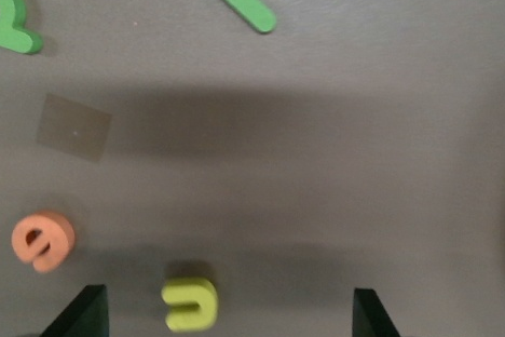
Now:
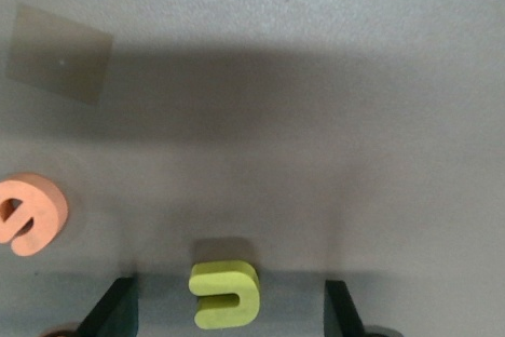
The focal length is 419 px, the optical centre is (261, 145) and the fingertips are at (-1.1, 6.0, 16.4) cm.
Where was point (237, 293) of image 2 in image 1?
[199, 303]
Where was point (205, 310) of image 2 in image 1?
[174, 315]
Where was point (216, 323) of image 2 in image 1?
[183, 325]
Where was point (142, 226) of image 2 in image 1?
[131, 248]
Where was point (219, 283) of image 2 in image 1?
[184, 294]
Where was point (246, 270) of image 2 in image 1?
[206, 285]
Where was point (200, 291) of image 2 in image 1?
[170, 300]
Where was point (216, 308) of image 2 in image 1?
[183, 314]
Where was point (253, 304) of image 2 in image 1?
[211, 311]
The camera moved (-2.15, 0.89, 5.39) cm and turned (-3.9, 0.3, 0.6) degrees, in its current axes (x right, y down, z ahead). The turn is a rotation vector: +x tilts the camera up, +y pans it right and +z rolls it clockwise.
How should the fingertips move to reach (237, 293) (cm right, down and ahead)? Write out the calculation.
Same point in image 1: (199, 303)
Lens distortion: small
With the camera's turn undone = (199, 303) rotated by (3.9, -0.3, -0.6) degrees = (200, 272)
Shift in x = 200 - 237 = -37 px
Pixels from centre = 200 - 261 = -61 px
Depth = (focal length · move right - pixels from centre · move ahead) / shift = (419 · (-2.15) - (-61) · 5.39) / (-37) = (-900.85 - (-328.79)) / (-37) = -572.06 / (-37) = 15.5 cm
Right of the camera = (x - centre x) · depth / focal length = (237 - 261) · 15.5 / 419 = -0.9 cm
Down from the camera = (y - centre y) · depth / focal length = (293 - 145) · 15.5 / 419 = 5.5 cm
From the fingertips = (right, down, depth) - fingertips = (-0.9, 5.5, 15.5) - (-1.1, 6.0, 16.4) = (0.2, -0.5, -0.9) cm
Is that point where the fingertips would close? yes
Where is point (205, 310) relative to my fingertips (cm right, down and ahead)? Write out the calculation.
Same point in image 1: (174, 315)
Lens distortion: small
With the camera's turn undone = (174, 315) rotated by (3.9, -0.3, -0.6) degrees = (175, 284)
Shift in x = 175 - 205 = -30 px
Pixels from centre = 175 - 261 = -86 px
Depth = (focal length · move right - pixels from centre · move ahead) / shift = (419 · (-2.15) - (-86) · 5.39) / (-30) = (-900.85 - (-463.54)) / (-30) = -437.31 / (-30) = 14.6 cm
Right of the camera = (x - centre x) · depth / focal length = (205 - 261) · 14.6 / 419 = -2.0 cm
Down from the camera = (y - centre y) · depth / focal length = (310 - 145) · 14.6 / 419 = 5.7 cm
From the fingertips = (right, down, depth) - fingertips = (-2.0, 5.7, 14.6) - (-1.1, 6.0, 16.4) = (-0.9, -0.3, -1.8) cm
Is that point where the fingertips would close? yes
